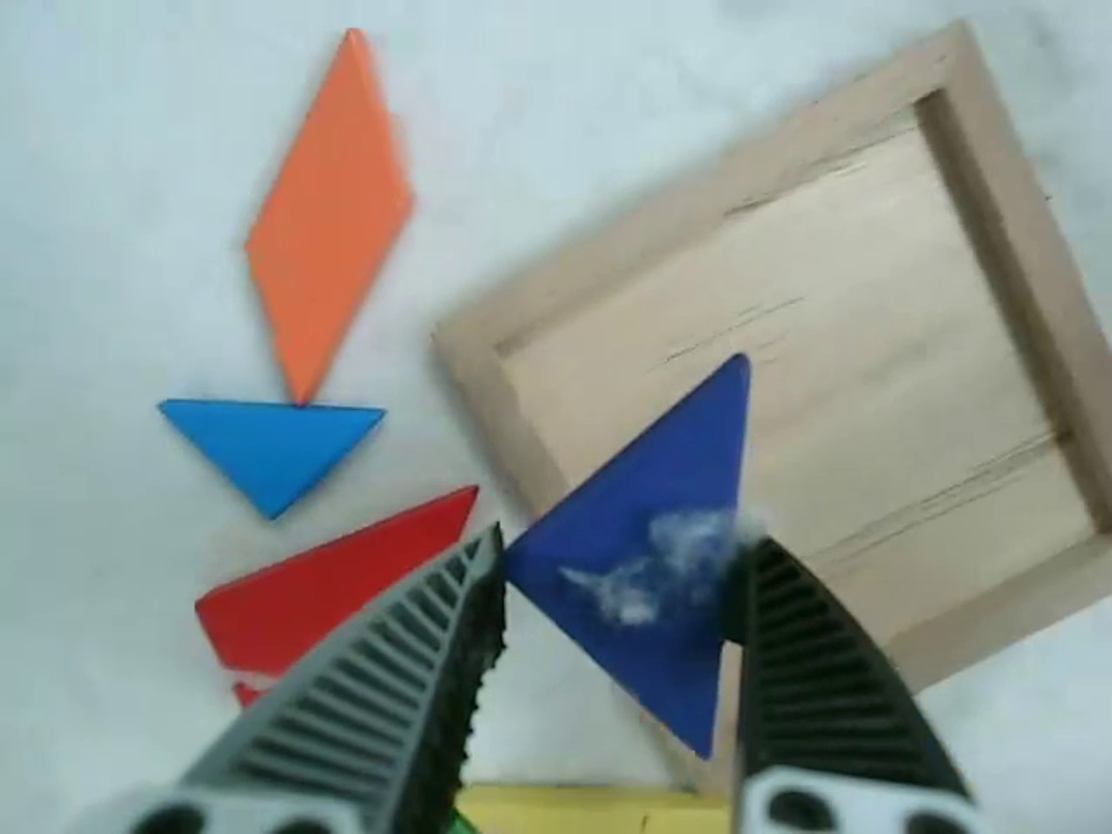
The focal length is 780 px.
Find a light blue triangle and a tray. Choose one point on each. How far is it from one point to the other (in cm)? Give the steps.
Light blue triangle: at (268, 443), depth ≈ 16.8 cm
Tray: at (697, 191), depth ≈ 16.1 cm
Offset across the image ≈ 10.5 cm
Depth offset = 16.8 − 16.1 = 0.7 cm
Total distance = √(offset across the image² + depth offset²) = √(10.5² + 0.7²) = 10.5 cm
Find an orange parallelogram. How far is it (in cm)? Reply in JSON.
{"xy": [330, 218], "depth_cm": 16.4}
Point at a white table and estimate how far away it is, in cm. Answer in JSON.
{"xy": [105, 211], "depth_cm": 16.7}
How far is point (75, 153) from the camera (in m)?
0.17
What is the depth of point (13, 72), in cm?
16.3
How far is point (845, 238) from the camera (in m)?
0.16
